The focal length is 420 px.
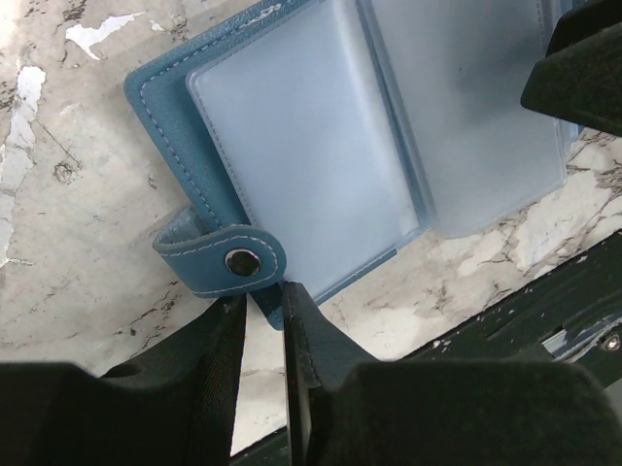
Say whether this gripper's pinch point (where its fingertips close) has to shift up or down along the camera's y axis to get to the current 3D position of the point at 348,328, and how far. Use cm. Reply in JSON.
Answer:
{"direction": "down", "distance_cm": 2.2}

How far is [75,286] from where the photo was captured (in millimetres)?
134

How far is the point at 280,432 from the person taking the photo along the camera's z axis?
0.654 feet

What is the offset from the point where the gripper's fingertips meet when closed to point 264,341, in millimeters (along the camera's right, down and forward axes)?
(-3, 25, 25)

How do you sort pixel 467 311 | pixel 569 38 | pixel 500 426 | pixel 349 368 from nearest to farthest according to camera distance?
pixel 500 426, pixel 349 368, pixel 569 38, pixel 467 311

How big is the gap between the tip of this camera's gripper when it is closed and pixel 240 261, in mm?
32

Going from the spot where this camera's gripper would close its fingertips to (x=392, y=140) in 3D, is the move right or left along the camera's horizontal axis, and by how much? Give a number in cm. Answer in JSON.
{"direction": "right", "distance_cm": 4.5}

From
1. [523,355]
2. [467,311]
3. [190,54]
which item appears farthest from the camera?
[523,355]

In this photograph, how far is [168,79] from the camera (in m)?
0.11

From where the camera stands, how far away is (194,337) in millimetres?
91

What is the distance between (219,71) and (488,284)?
165mm

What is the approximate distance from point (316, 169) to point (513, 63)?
0.249 ft

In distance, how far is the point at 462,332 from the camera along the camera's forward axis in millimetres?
219

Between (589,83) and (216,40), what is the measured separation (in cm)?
9.3

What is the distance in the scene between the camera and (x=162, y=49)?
0.12 metres

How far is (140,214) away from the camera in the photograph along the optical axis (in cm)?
13.3

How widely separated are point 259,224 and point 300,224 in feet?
0.05

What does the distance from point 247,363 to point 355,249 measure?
0.07 metres

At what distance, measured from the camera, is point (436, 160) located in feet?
0.51

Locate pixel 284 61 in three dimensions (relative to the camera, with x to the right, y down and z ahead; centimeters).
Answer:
(-0.8, -4.8, 11.8)

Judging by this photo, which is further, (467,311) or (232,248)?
(467,311)

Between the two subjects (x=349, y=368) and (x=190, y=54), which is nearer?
(x=349, y=368)

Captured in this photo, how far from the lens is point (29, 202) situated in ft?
0.39

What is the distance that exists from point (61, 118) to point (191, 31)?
45 mm

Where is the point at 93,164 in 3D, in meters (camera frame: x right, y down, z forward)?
(-0.065, -0.021, 0.123)

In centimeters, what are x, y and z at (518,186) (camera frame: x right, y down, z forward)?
(8.0, -1.8, 16.7)
